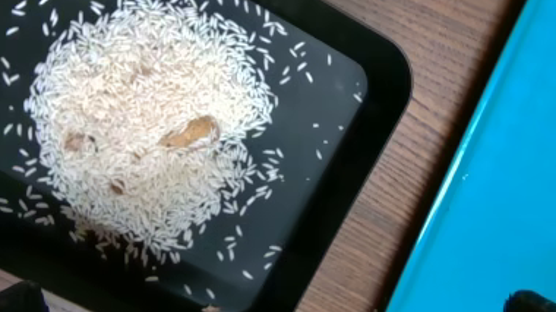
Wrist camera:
(1) To approach the white rice @ (151, 117), should a gripper at the image's centre head right or left in the picture?
Solution: left
(2) The black tray @ (385, 82) lands on which side, right or left, if the image is flipped side-to-side?
Solution: left
(3) If I slice the image with a vertical cut through the gripper, which piece, left or right, would not contain the white rice @ (151, 117)?
Solution: right
